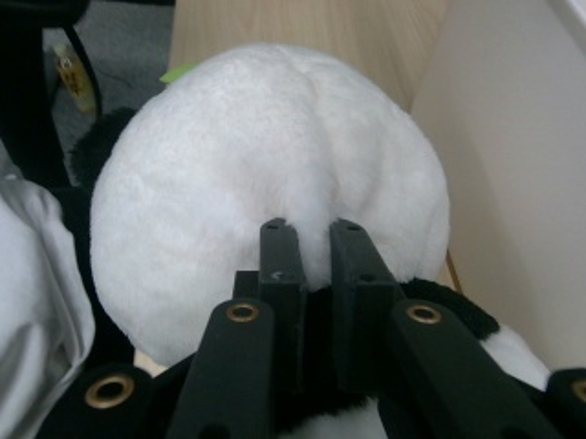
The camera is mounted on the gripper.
How much distance separates the camera from the point at (420, 357) in cm? ~5.6 cm.
Please compute the straight-line distance between the point at (420, 357) and the point at (478, 247). Use cm. ~17.9 cm.
Tell me the distance between the camera and the point at (297, 247). Use cm. ~8.4 cm.
The point at (266, 108) and the point at (299, 310): which one is nearer to the camera? The point at (299, 310).
Looking at this photo, is the point at (478, 247) farther from the camera than the point at (202, 107)? Answer yes or no. Yes.
what is distance of the point at (66, 39) to the camera
Use cm. ~131.4 cm.
